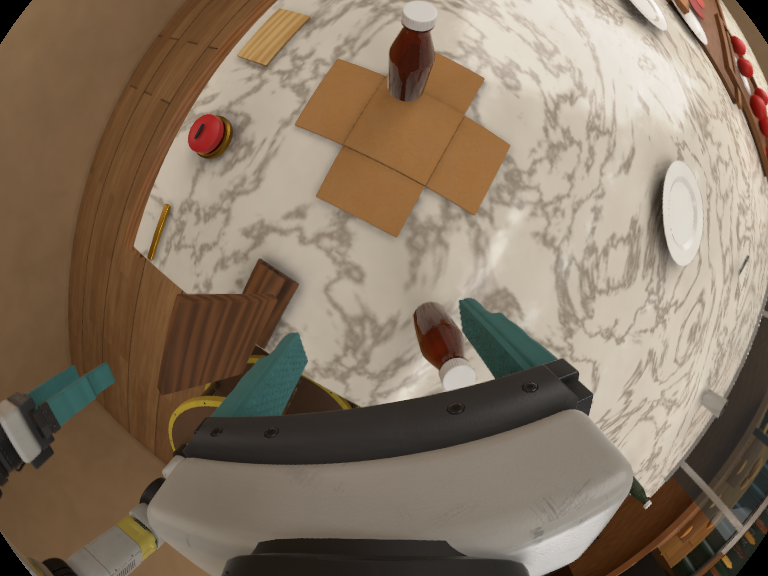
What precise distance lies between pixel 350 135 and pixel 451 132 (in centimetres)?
15.4

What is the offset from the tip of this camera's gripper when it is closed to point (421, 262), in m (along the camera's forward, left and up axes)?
(0.238, -0.061, 0.070)

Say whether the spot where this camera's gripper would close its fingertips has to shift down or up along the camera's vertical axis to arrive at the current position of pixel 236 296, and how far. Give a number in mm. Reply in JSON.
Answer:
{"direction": "up", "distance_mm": 21}

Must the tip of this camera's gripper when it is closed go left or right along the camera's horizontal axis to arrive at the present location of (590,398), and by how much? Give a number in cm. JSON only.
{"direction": "right", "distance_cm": 6.5}

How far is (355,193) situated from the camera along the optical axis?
0.391m

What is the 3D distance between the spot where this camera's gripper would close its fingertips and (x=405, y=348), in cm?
28.4

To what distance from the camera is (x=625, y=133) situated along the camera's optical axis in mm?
354

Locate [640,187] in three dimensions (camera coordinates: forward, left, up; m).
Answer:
(0.381, -0.558, 0.218)

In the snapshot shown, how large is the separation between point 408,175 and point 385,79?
0.552 feet

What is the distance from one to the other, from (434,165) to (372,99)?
5.66 inches

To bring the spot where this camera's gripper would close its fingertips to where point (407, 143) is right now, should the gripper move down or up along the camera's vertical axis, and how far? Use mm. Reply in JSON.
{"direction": "up", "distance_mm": 247}

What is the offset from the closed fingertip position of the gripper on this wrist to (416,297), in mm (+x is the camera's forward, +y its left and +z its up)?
(251, -54, 15)

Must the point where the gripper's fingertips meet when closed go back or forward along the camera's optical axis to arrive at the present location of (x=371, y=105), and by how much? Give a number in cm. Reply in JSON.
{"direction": "forward", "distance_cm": 17.2}

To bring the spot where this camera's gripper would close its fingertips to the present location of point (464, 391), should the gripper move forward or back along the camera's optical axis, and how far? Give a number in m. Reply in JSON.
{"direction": "back", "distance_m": 0.115}

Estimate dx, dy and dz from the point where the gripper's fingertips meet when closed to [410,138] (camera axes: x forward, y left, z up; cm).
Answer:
(18.5, -4.2, 25.5)

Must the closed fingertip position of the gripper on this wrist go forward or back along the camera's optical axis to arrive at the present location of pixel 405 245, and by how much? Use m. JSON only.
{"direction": "forward", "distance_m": 0.232}

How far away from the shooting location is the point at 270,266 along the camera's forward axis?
410 millimetres

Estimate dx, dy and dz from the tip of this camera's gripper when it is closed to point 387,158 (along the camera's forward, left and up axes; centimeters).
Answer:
(19.3, -0.8, 22.3)

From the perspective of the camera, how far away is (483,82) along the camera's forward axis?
349 millimetres

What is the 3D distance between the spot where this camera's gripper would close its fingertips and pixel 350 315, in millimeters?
263
